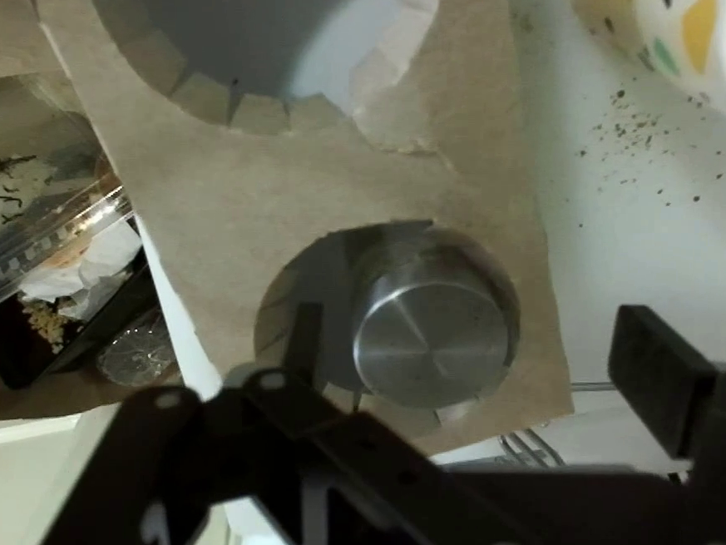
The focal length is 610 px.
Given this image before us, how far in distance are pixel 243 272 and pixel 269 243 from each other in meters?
0.012

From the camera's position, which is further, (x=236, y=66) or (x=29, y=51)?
(x=29, y=51)

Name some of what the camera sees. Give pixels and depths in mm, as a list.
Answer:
- jar [432,346]: 175 mm
- box [283,182]: 162 mm

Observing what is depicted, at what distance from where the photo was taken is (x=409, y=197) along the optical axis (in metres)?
0.167

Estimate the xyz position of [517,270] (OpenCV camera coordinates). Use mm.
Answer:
(45, -1, 179)

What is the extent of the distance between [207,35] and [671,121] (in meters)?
0.183

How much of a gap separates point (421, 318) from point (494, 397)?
0.049 m

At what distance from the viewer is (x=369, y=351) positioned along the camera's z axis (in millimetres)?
175

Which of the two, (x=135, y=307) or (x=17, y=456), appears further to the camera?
(x=17, y=456)

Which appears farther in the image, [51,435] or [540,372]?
[51,435]

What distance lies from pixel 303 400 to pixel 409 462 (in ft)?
0.094

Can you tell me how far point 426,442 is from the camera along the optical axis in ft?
0.682

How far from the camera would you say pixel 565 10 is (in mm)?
222

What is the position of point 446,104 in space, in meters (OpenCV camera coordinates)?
(0.021, -0.043, 0.155)

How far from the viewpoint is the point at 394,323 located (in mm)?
171

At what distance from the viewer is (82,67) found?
14.5 cm

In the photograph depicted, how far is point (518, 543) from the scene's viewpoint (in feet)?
0.235

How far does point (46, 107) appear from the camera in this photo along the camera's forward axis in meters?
0.438
